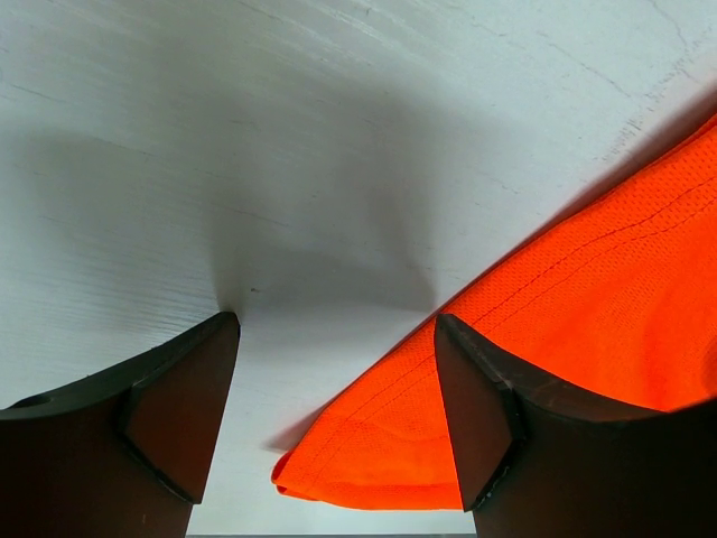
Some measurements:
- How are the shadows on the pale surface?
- Soft and blurry-edged
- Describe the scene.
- Two dark gripper fingers reach in from the bottom corners over a pale, scuffed surface. A bright orange piece of fabric with a stitched hem lies on the right, partly behind the right finger. Soft shadows fall across the middle of the surface.
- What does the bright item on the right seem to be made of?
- Textured, stitched fabric
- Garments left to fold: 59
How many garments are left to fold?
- There are 59 garments left to fold.
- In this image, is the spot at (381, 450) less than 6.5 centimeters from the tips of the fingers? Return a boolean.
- False
